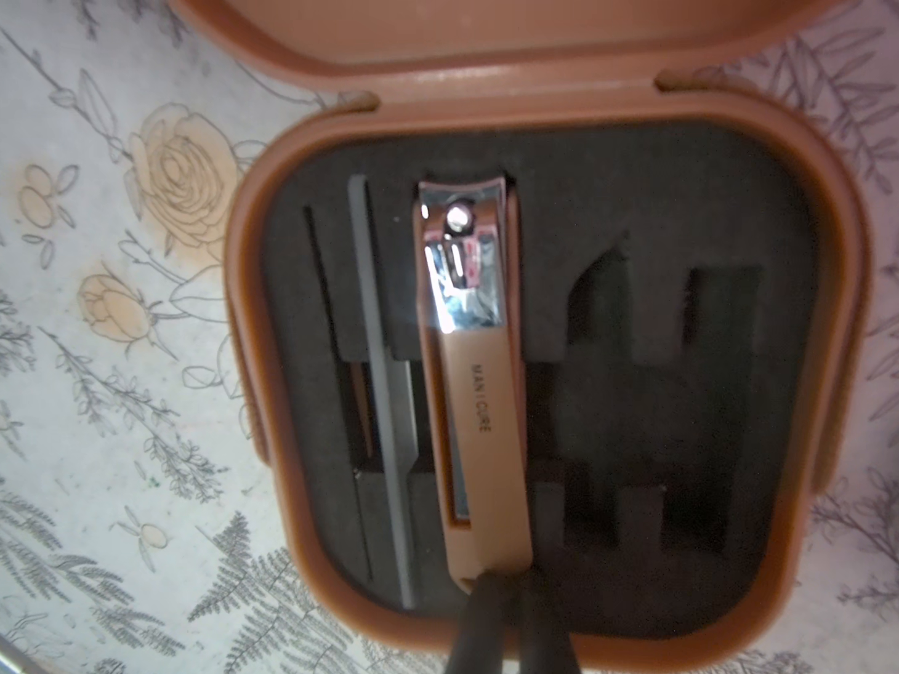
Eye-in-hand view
Input: So in this shot, is the thin grey strip located at (389,373) right or left of the black foam insert located at (669,257)?
Output: Left.
Input: Compared with the black foam insert located at (669,257), is the thin grey strip located at (389,373) down or up in the picture?
Output: Down.
